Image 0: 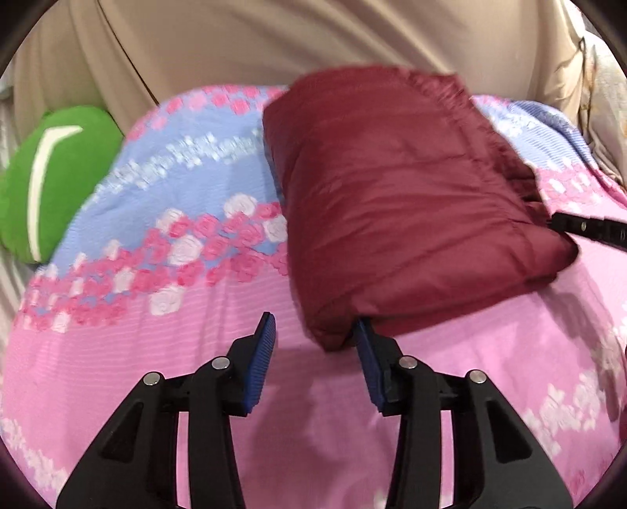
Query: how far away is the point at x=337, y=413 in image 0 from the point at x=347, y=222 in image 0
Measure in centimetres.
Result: It's about 11.1 centimetres.
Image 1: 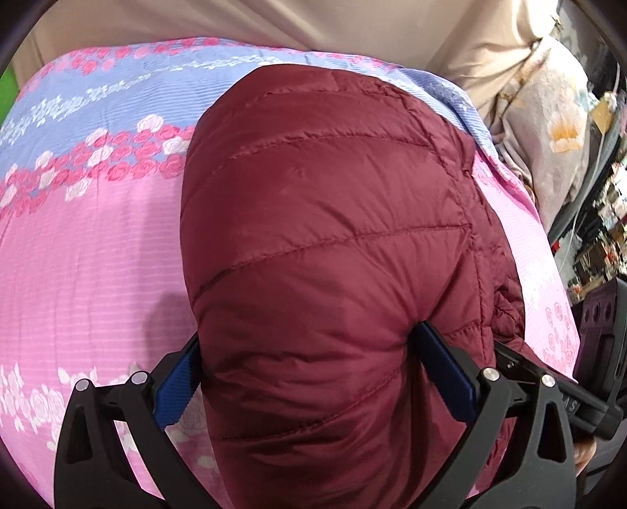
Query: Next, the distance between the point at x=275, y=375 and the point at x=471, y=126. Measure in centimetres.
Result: ~59.5 centimetres
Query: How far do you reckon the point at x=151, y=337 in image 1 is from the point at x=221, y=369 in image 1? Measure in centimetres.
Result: Around 8.0 centimetres.
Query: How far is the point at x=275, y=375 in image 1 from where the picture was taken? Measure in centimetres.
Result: Its depth is about 7.5 centimetres.
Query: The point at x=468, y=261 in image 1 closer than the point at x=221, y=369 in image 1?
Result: No
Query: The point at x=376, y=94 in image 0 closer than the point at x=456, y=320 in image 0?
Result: No
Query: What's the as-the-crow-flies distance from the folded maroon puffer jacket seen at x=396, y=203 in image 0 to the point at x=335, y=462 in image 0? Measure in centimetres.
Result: Approximately 15.3 centimetres.
